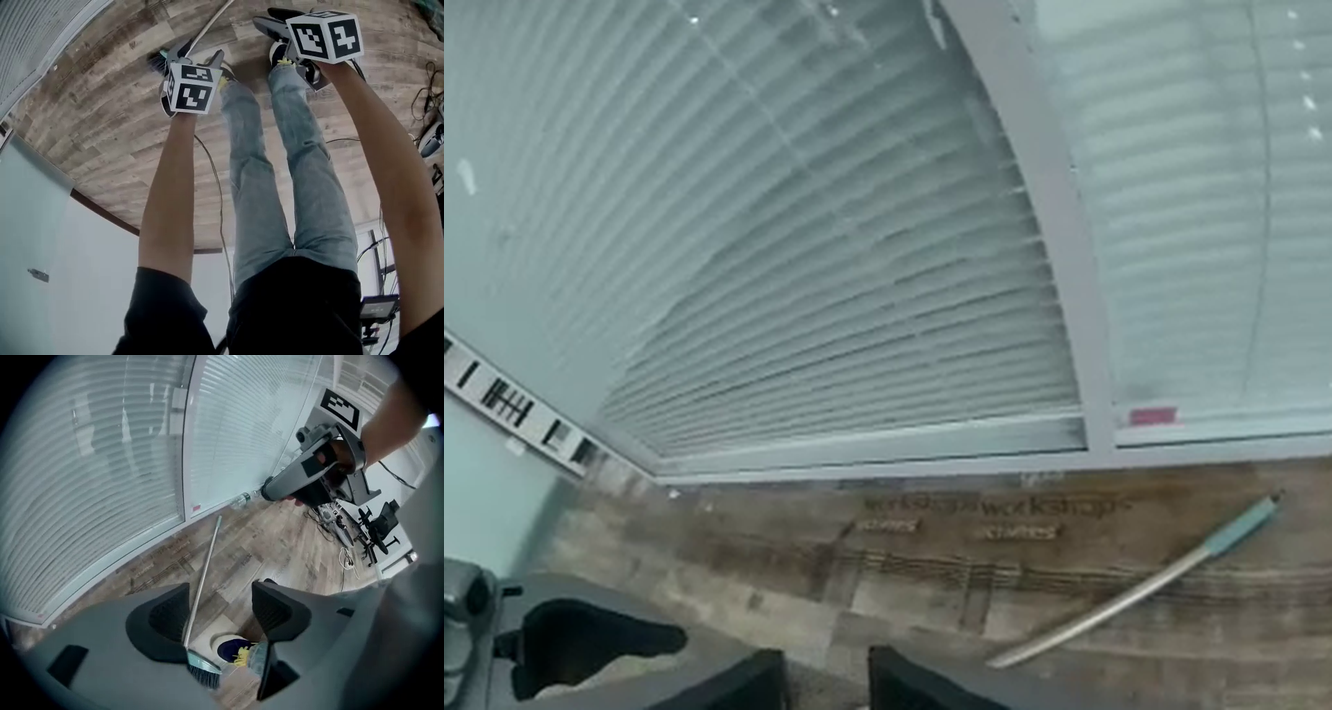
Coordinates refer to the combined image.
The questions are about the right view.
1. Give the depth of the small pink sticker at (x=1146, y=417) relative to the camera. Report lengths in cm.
About 42.2cm
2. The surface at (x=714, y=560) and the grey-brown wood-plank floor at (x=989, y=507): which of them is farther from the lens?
The surface at (x=714, y=560)
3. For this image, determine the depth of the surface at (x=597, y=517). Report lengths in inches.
About 45.2in
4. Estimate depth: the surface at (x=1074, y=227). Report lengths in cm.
About 29.7cm
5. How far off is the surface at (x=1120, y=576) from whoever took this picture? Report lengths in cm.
About 38.5cm
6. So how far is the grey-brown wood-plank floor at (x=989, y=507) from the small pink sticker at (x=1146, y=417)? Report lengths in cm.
About 24.4cm
